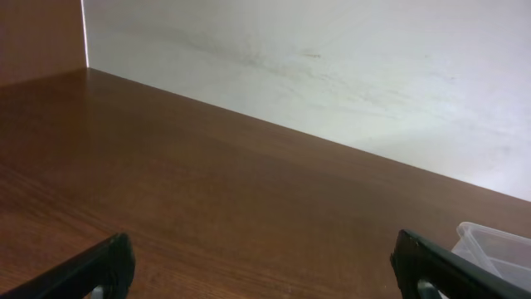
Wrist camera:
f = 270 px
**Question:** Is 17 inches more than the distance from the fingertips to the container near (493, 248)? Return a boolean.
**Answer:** True

